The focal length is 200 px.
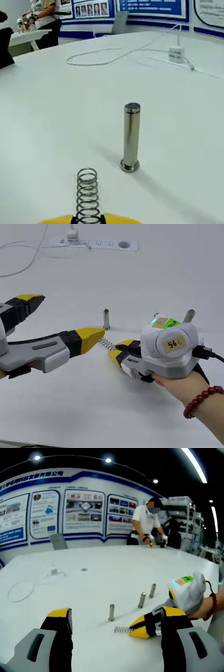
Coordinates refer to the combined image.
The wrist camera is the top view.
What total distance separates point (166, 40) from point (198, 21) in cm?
145.3

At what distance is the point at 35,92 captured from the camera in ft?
1.046

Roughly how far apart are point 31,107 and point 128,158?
17.9 centimetres

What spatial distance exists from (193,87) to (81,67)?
0.250 meters

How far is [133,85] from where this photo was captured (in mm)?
328

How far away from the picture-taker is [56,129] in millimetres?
216

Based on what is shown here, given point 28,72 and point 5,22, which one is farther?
point 5,22

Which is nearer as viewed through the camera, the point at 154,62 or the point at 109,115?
the point at 109,115

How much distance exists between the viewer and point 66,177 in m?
0.152

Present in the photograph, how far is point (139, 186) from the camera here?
14.3 centimetres

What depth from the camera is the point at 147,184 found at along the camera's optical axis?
0.475ft

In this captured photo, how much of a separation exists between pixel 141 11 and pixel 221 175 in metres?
2.640

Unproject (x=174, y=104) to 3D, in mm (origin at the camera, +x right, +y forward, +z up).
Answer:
(88, 263, 11)

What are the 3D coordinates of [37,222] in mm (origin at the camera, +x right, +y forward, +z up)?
(-50, 112, -77)

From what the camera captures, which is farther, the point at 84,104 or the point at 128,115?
the point at 84,104

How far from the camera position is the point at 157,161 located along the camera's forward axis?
167mm

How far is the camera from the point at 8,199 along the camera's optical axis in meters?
0.127
